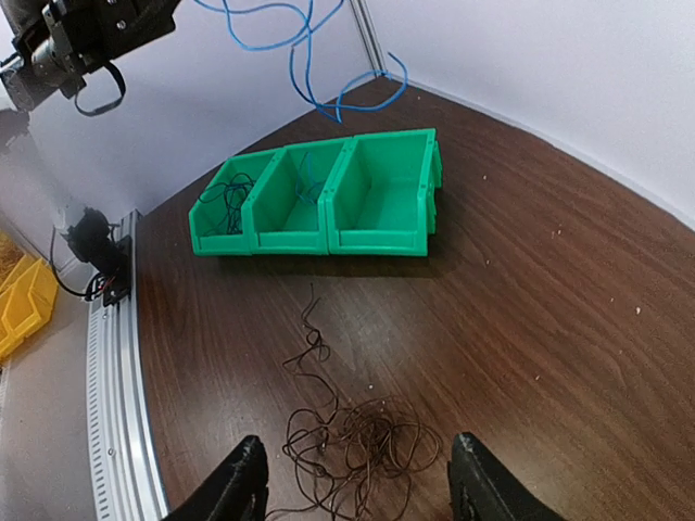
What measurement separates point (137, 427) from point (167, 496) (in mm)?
115

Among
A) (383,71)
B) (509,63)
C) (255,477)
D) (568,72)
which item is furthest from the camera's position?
(383,71)

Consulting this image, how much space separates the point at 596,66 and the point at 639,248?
0.803 ft

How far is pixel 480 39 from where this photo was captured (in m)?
0.53

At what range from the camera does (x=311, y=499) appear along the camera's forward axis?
290mm

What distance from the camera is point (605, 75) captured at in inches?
14.40

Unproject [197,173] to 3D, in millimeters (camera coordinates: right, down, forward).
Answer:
(-383, -209, 836)

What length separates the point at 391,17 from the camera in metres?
0.71

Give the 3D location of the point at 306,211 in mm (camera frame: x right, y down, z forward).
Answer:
(-71, -73, 564)

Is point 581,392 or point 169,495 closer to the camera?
point 581,392

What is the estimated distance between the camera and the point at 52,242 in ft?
2.25

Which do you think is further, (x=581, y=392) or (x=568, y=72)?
(x=568, y=72)

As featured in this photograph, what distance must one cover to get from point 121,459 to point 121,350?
0.19m

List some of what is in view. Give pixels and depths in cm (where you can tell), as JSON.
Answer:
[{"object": "blue wire", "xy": [308, 199]}, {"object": "blue cable", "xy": [299, 45]}, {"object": "bin", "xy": [375, 242], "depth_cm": 42.8}]

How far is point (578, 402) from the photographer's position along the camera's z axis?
0.894ft

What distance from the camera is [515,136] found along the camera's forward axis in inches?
21.23

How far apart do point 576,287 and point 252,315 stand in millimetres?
390

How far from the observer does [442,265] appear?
1.387 feet
